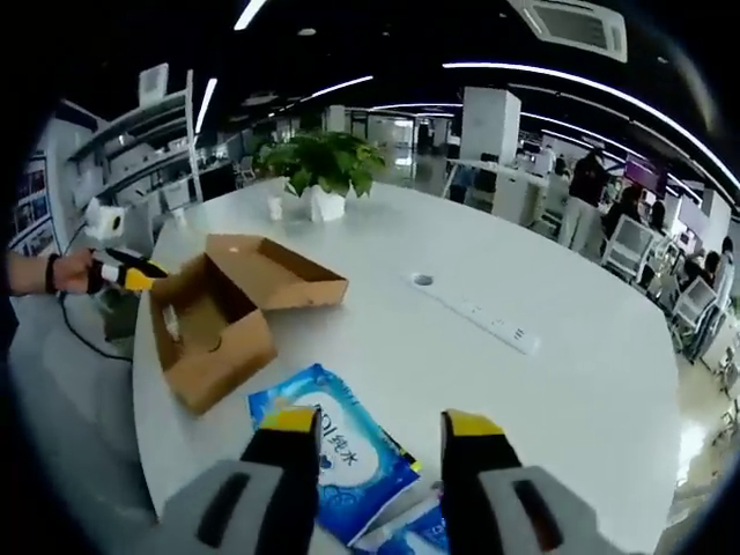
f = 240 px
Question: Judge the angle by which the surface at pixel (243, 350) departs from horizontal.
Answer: 90 deg

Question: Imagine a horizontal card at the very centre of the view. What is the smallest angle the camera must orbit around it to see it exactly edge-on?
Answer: 33 deg

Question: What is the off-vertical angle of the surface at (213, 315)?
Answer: 89 deg

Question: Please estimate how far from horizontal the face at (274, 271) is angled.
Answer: 27 deg

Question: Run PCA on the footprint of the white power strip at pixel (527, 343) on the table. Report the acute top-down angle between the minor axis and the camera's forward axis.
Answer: 48 deg

